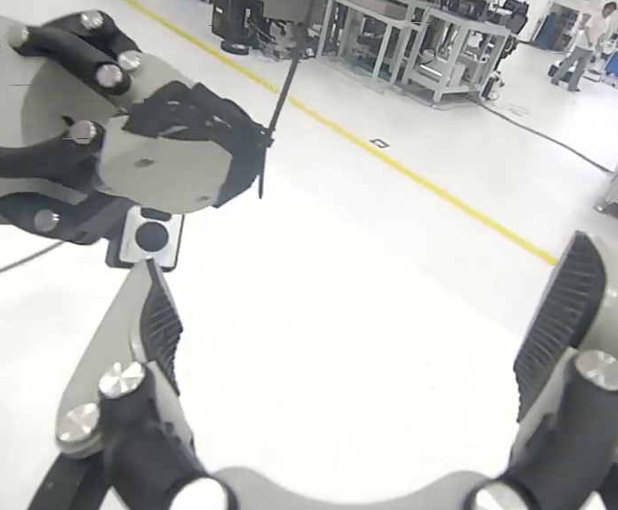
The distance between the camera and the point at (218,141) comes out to 0.4 ft.
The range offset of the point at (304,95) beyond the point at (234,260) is 8.6 ft.
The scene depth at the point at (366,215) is 6.8 ft.
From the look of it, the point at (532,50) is 19.0 ft from the camera.
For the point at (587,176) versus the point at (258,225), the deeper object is the point at (587,176).
